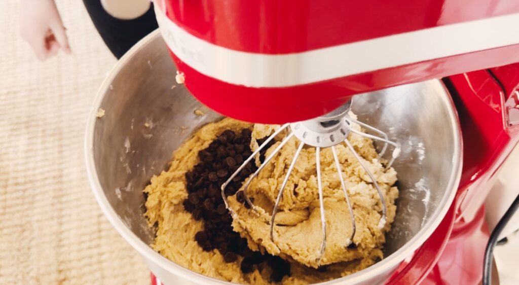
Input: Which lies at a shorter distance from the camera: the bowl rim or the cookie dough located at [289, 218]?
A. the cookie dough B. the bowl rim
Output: B.
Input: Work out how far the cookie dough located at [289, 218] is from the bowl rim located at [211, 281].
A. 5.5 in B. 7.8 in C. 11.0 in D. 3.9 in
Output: A.
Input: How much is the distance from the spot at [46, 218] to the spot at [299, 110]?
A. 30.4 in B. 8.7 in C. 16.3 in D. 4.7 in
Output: C.
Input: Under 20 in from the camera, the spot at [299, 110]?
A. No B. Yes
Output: B.
